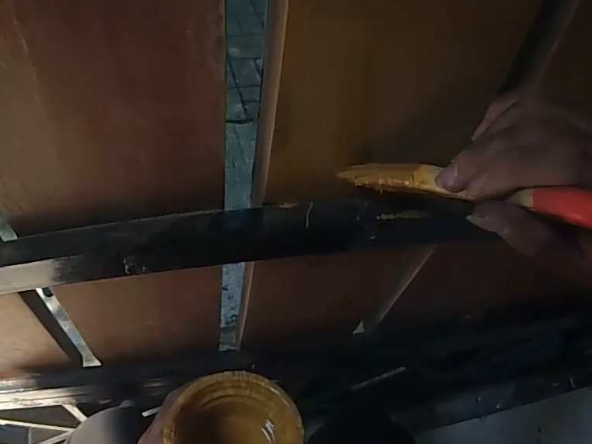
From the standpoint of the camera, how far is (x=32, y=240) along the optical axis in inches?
10.69

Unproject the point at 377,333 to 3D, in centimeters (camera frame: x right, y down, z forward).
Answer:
(10.1, 12.9, 56.3)

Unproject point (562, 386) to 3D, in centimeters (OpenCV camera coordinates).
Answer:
(69.5, 35.4, 102.2)

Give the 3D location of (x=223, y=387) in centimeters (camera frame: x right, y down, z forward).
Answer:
(-4.8, 11.3, 31.0)

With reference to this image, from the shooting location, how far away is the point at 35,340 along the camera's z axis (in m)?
0.391

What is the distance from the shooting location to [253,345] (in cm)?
51.4

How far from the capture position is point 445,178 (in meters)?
0.207

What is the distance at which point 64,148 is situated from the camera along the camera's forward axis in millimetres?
228

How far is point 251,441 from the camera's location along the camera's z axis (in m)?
0.329

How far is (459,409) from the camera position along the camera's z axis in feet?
3.076

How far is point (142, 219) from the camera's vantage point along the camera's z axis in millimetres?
294

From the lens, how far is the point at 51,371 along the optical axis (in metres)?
0.473
